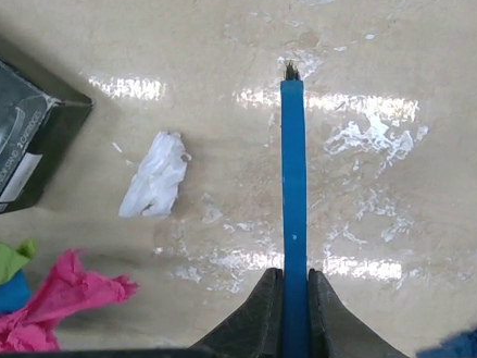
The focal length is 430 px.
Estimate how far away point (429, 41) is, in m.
0.309
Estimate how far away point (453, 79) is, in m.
0.314
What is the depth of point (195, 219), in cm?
33.8
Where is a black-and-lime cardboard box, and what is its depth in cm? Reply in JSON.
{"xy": [13, 116], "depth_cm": 27.1}
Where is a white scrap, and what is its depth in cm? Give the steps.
Position in the image: (153, 190)
Opposite edges: (143, 214), (178, 133)
Size in the image = √((178 - 143)² + (214 - 133)²) = 88 px
True size ≈ 6.6 cm
Depth = focal length · true size / size in the image = 430 · 6.6 / 88 = 32.2 cm
